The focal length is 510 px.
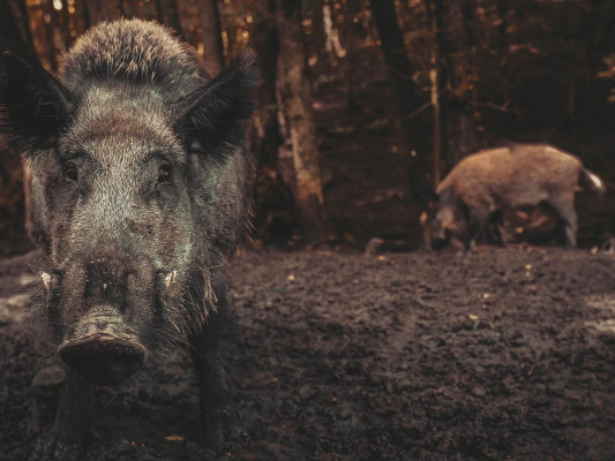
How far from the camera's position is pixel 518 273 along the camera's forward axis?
4983 millimetres

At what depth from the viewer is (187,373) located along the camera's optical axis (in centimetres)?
346

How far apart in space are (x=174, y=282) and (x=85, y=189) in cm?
54

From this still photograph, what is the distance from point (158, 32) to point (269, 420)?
244 cm

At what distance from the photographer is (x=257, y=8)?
7325mm

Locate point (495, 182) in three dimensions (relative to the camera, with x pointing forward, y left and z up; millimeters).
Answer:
(6212, -2299, 585)

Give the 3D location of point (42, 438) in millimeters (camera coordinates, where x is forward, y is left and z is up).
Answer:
(2654, 1400, -1098)

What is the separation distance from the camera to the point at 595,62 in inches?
459

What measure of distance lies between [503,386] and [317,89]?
1144 cm

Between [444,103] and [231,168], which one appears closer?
[231,168]

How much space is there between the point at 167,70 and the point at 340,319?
7.70 ft

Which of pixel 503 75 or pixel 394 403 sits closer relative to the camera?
pixel 394 403

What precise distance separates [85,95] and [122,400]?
1.80m

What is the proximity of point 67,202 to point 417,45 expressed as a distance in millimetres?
7915

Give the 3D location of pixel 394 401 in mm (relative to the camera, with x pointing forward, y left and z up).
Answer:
(3084, -526, -1043)

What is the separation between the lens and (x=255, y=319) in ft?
13.8

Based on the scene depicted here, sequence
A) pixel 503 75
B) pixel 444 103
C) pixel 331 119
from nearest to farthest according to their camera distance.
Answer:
pixel 444 103, pixel 503 75, pixel 331 119

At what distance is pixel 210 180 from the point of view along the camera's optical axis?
8.72 ft

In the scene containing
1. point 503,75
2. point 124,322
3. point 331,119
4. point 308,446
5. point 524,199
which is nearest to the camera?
point 124,322

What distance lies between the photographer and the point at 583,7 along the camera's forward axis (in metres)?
10.0

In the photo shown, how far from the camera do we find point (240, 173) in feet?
10.1

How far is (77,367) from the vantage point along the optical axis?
173 centimetres

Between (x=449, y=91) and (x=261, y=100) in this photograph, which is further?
(x=261, y=100)
